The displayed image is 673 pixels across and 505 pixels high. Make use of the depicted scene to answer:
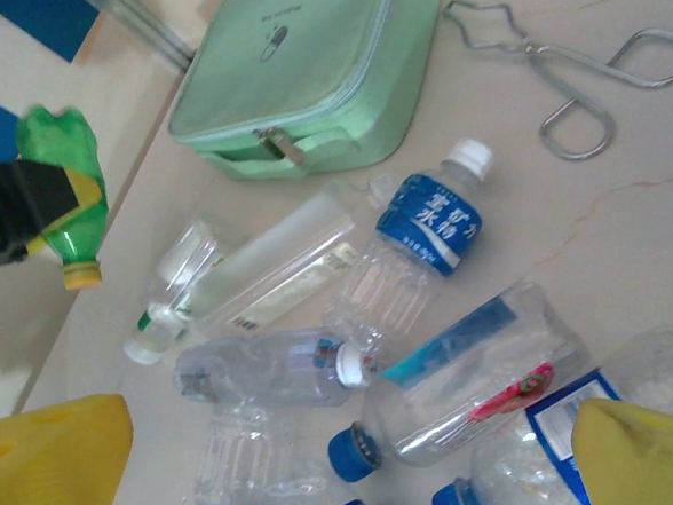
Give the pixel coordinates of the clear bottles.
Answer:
(428, 225)

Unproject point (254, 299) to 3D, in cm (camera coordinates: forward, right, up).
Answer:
(37.3, -6.7, -3.9)

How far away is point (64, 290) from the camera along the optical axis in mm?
686

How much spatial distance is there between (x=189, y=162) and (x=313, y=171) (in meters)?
0.257

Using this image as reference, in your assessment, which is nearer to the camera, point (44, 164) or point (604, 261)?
point (604, 261)

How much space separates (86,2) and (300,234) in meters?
0.588

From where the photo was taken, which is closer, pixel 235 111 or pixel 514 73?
pixel 514 73

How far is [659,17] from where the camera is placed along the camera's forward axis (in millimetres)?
312

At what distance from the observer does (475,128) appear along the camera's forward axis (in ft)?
1.192

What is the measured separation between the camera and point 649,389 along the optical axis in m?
0.187

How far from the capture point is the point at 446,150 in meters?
0.371

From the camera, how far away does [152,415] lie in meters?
0.446

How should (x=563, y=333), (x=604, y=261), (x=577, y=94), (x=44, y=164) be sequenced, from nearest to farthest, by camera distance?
(x=563, y=333) < (x=604, y=261) < (x=577, y=94) < (x=44, y=164)

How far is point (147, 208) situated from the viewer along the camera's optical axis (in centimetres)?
62.5

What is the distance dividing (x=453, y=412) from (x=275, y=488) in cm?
14.3

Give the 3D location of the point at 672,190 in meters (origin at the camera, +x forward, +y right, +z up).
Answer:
(0.263, 0.201, 0.037)

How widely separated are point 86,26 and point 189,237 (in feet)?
1.521

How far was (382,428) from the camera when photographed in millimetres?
257
